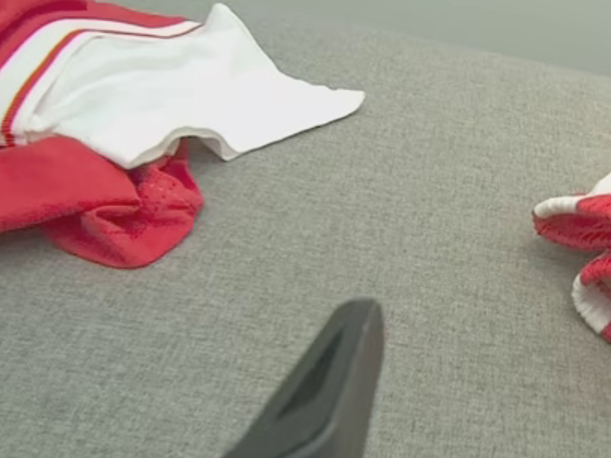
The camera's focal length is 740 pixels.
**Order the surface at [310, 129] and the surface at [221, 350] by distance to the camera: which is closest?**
It looks like the surface at [221, 350] is nearer.

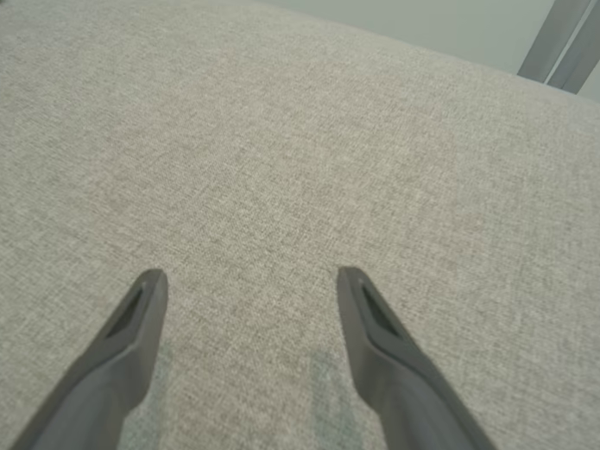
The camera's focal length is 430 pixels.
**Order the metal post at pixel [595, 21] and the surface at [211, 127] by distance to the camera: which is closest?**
It looks like the surface at [211, 127] is nearer.

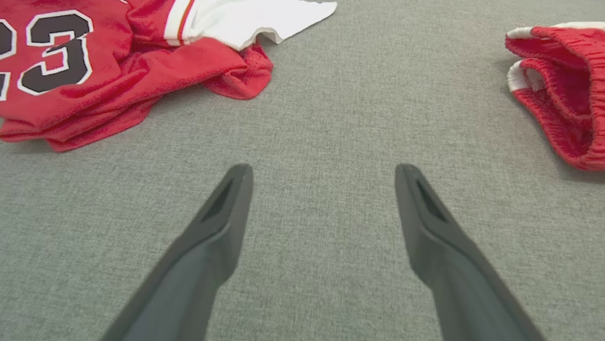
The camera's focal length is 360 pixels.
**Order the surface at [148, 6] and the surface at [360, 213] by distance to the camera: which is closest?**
It looks like the surface at [360, 213] is nearer.

